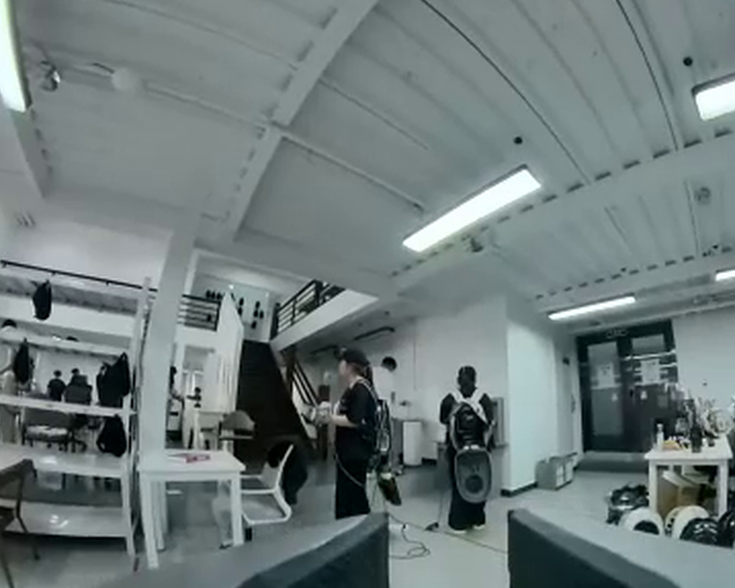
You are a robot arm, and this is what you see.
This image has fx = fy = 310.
1. Which object, point (x=412, y=95) or point (x=377, y=230), has more distance to the camera?
point (x=377, y=230)
2. Estimate depth: point (x=701, y=126). In m, please.
1.30
3. Which is nearer in depth, point (x=465, y=437) or point (x=500, y=457)?
point (x=465, y=437)
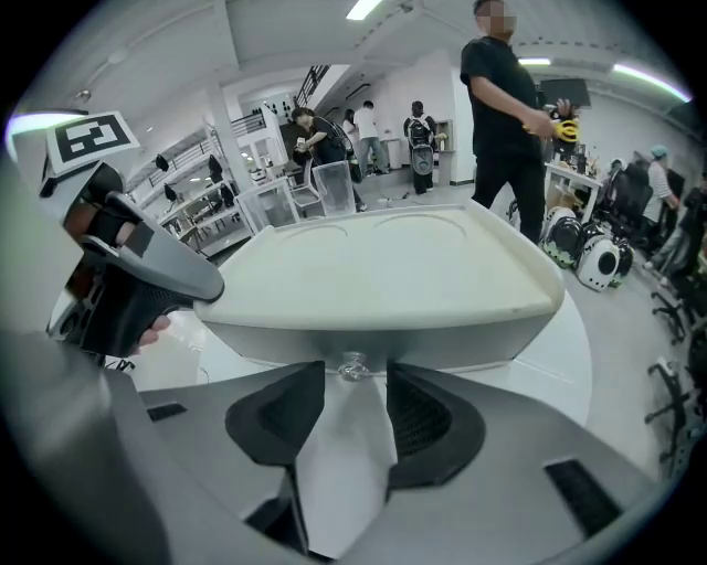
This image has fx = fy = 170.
4. Estimate depth: point (x=232, y=338). In m, please.
0.11
5. Which is nearer in depth, the small drawer knob at (x=355, y=365) or point (x=381, y=157)?
small drawer knob at (x=355, y=365)
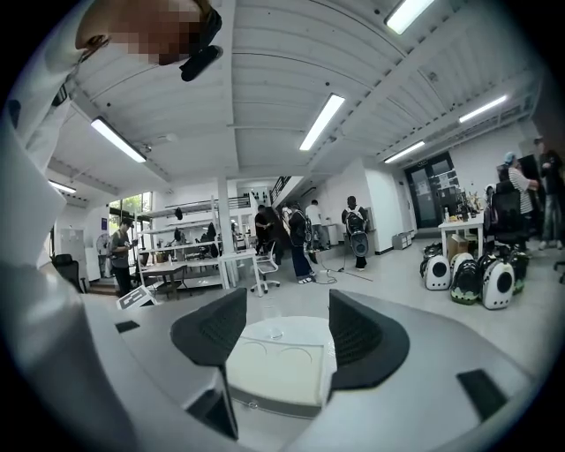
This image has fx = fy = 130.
6. Estimate depth: point (x=177, y=124). In m, please.
1.41
7. Which is nearer in depth, point (x=363, y=179) or point (x=188, y=225)?
point (x=188, y=225)
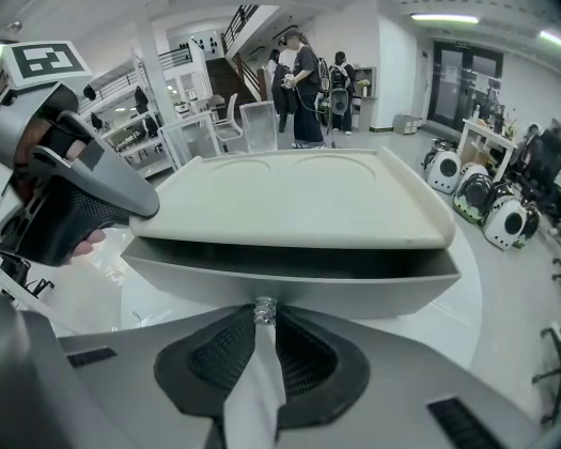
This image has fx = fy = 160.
8. Estimate depth: the slightly open drawer at (x=372, y=290). In m, please.
0.09
9. Which is nearer in depth, point (x=254, y=236) or point (x=165, y=215)?
point (x=254, y=236)
